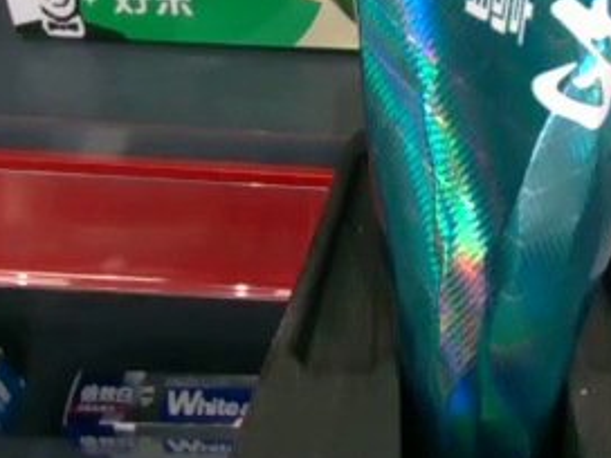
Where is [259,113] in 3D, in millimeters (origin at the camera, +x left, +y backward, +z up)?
(14, -230, 36)

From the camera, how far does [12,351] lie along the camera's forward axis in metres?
0.66

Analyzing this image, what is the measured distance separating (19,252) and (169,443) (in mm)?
399

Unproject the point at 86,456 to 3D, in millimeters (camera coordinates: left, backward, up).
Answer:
(165, -606, -174)

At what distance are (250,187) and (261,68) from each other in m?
0.05

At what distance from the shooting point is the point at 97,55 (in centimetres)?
25.2

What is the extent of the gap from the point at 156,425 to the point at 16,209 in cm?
40.3

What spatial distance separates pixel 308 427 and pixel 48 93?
7.42 inches

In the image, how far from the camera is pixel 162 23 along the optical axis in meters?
0.25

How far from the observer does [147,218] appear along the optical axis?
225 millimetres

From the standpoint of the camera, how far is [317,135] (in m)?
0.22

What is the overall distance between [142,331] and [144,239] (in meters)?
0.46

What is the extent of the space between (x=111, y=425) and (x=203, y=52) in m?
0.42

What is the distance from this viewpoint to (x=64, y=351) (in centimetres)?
66.2

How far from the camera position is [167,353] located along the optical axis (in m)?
0.65

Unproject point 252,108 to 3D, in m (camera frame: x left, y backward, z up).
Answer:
(0.016, -0.232, 0.038)

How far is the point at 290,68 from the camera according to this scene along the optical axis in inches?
9.69

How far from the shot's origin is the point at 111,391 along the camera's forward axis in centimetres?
61.7
